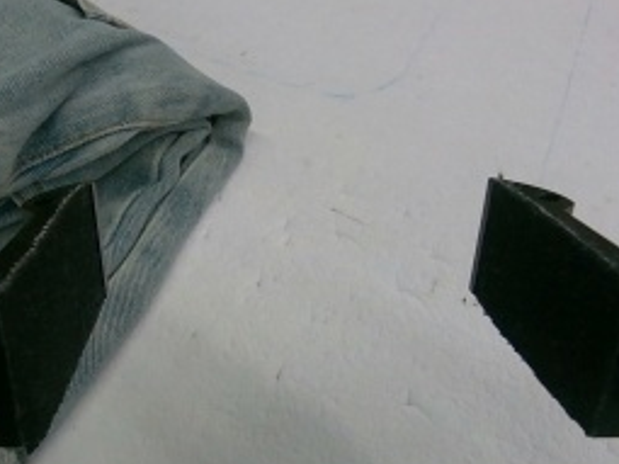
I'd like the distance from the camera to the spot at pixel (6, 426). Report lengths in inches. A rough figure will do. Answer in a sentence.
The depth of the spot at pixel (6, 426) is 3 in.
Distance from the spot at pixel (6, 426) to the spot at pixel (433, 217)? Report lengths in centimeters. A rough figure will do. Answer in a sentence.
Taking depth into account, the spot at pixel (433, 217) and the spot at pixel (6, 426) are 16 cm apart.
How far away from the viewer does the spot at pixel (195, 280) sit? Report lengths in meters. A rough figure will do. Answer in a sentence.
The spot at pixel (195, 280) appears at a camera distance of 0.17 m.
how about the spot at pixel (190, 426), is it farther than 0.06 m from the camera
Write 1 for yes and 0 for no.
1
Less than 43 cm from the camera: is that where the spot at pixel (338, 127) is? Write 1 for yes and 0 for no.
1
